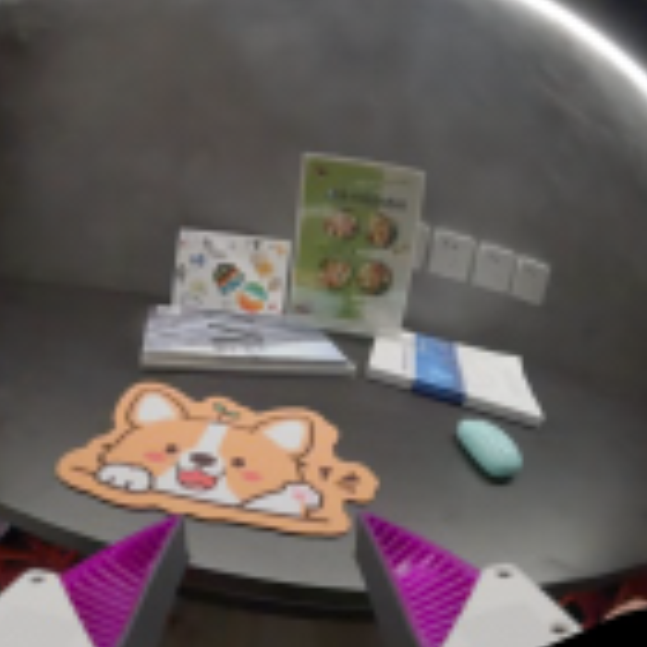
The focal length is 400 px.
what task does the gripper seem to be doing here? Probably tidying or arranging desk items
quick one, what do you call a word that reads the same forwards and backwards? A word that reads the same both ways is called a palindrome.
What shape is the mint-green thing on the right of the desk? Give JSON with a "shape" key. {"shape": "rounded oval"}
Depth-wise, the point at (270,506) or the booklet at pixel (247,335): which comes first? It's the point at (270,506).
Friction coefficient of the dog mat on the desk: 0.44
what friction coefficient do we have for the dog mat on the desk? The dog mat's friction coefficient on the desk is 0.44.
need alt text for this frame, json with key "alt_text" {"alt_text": "Gripper with purple ribbed fingers over a dark desk holding a cartoon dog mat, a mouse, flat stacks and upright printed cards"}
